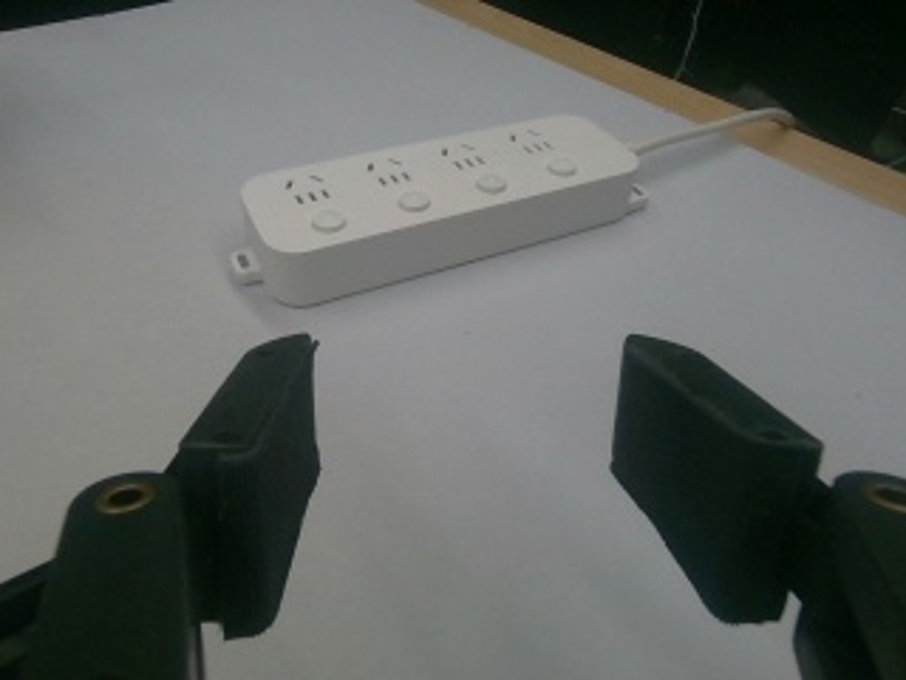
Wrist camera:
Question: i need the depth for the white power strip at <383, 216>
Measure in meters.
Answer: Its depth is about 0.279 meters.

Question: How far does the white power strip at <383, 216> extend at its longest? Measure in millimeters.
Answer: Around 196 millimeters long.

